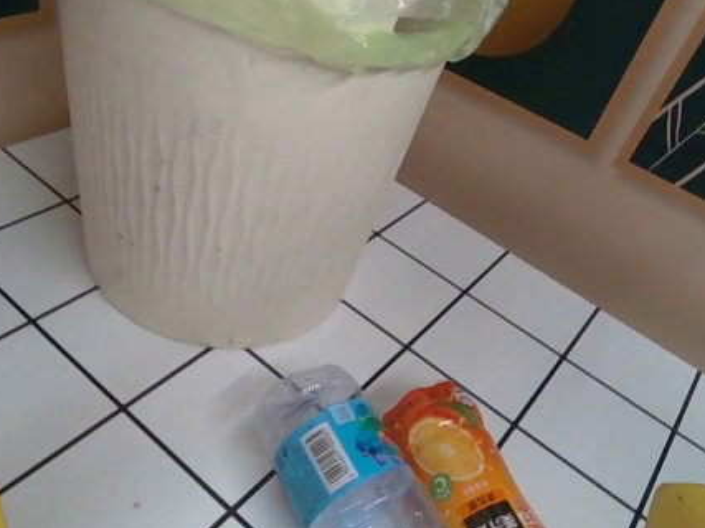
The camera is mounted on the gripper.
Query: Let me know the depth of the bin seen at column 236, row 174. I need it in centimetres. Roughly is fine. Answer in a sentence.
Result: It's about 36 cm away.
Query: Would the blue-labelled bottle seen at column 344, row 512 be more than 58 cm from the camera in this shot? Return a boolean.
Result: false
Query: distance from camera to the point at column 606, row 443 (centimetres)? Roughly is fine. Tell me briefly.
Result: 50 cm, roughly.
